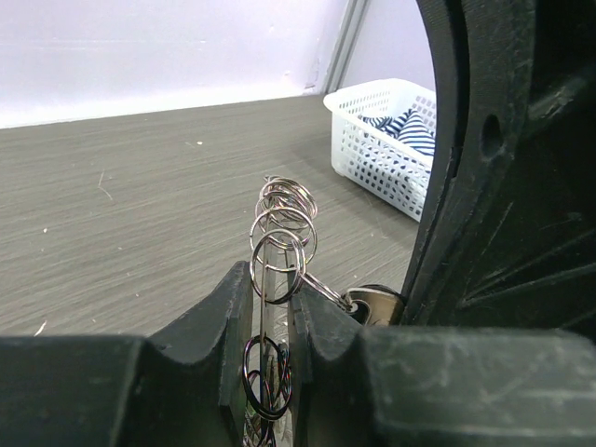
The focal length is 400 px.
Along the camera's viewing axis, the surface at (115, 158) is 0.504 m out.
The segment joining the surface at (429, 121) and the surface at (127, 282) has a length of 0.559 m.
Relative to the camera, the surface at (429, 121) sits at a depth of 0.700 m.
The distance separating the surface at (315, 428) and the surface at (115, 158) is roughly 0.515 m.
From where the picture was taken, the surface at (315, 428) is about 0.062 m away.
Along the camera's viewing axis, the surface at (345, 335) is 0.082 m out.
